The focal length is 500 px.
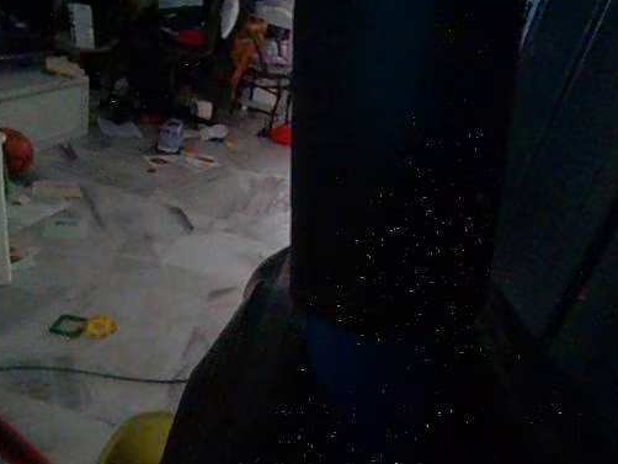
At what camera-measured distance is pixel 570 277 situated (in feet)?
1.310

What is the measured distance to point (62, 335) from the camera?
1170 millimetres

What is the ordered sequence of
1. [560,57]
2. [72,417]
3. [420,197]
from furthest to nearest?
[72,417], [560,57], [420,197]

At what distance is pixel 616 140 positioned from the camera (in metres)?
0.355

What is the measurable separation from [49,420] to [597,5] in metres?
1.071

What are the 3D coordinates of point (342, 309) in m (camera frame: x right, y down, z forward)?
(0.004, 0.009, 0.060)

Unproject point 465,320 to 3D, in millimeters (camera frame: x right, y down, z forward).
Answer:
(19, 11, 61)

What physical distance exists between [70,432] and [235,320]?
3.458 feet

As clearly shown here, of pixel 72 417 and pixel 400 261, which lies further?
pixel 72 417

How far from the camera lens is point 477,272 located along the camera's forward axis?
0.196ft

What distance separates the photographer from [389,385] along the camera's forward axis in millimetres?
60

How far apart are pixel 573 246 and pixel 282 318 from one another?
38.9cm

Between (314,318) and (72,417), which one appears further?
(72,417)

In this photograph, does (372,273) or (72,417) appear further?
(72,417)

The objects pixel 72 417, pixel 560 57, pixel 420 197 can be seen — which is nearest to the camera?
pixel 420 197

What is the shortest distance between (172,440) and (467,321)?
39 millimetres

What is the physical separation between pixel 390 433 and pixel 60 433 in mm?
1068

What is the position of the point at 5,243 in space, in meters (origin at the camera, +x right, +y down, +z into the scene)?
(-0.756, 0.028, 1.253)

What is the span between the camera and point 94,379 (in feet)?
3.528

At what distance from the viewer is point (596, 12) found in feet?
1.097

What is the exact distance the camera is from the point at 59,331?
1.180 m

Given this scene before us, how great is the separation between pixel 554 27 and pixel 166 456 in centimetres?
38.2

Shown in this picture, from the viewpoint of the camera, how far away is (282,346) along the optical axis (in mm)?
62
